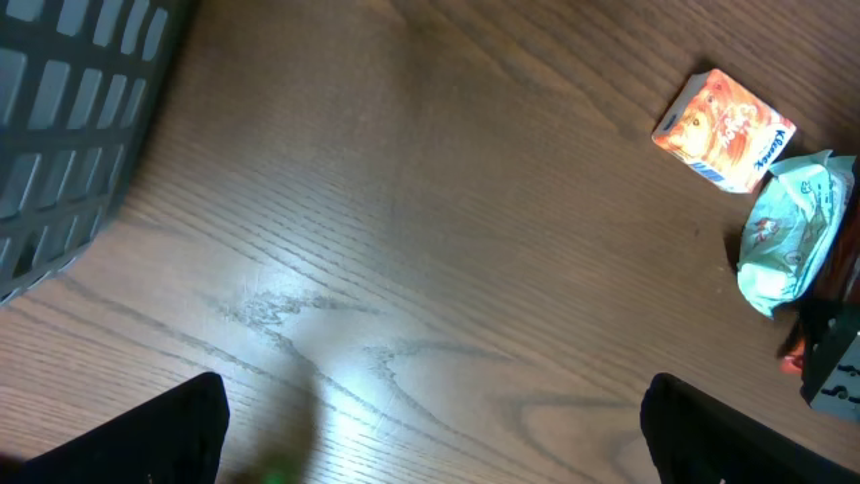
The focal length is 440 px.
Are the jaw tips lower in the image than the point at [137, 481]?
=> no
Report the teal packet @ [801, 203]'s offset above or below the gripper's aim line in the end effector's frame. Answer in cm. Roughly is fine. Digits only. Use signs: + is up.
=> -4
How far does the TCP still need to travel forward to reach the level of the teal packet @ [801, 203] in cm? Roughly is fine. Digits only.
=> 21
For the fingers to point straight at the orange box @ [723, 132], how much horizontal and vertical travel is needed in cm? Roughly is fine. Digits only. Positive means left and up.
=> -19, +1
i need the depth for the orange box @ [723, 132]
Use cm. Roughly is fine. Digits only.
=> 28
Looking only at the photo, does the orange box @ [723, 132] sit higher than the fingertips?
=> yes
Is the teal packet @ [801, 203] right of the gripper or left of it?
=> right
